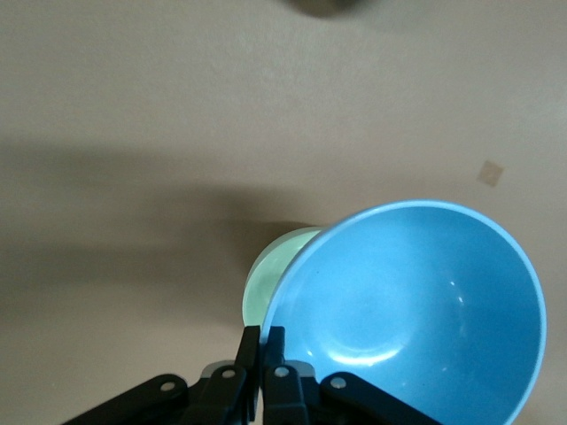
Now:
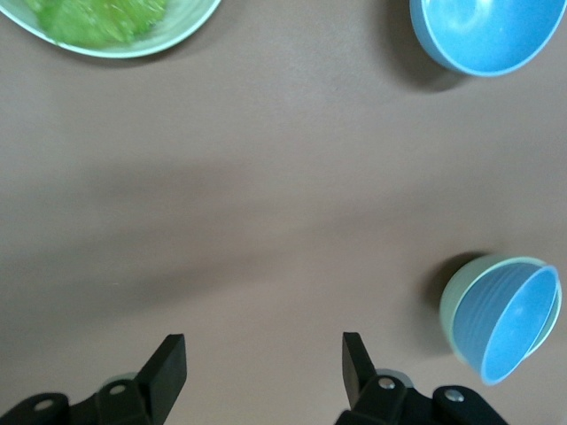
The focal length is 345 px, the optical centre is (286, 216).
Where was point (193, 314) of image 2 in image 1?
out of view
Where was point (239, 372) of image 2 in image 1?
out of view
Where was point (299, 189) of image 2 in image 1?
[102, 71]
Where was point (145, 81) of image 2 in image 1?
out of view
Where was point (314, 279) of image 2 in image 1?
[101, 197]
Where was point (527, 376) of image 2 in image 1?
hidden
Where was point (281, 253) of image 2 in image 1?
[60, 147]
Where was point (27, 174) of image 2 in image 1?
out of view
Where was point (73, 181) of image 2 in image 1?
out of view
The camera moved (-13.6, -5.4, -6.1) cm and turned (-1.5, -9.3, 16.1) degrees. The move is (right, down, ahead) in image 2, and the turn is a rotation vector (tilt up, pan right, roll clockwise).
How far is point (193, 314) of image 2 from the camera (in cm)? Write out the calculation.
Same point in image 1: out of view, so can't triangulate
Depth ≈ 35.3 cm
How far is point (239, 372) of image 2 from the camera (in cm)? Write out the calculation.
Same point in image 1: out of view, so can't triangulate
Depth ≈ 38.2 cm
